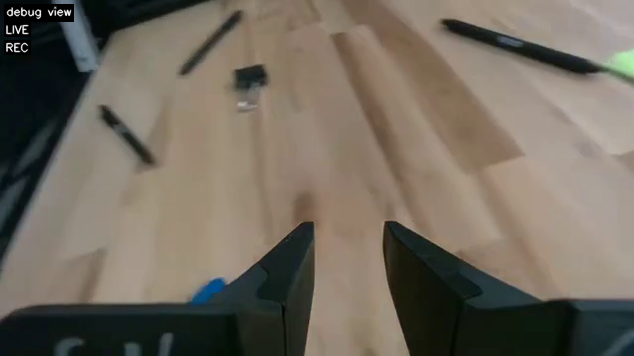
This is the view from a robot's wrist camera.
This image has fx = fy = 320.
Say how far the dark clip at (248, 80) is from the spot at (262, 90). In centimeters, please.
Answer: Roughly 2.0cm
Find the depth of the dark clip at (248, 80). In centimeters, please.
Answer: Roughly 32.5cm
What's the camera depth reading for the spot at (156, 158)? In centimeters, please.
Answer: Roughly 29.3cm
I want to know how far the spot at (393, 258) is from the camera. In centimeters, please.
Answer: Roughly 9.1cm
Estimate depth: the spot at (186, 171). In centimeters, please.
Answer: Roughly 27.3cm
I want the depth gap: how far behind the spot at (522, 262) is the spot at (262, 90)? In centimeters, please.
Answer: Roughly 15.0cm
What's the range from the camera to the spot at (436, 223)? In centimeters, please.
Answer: Roughly 19.5cm
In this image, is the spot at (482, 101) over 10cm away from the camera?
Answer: Yes
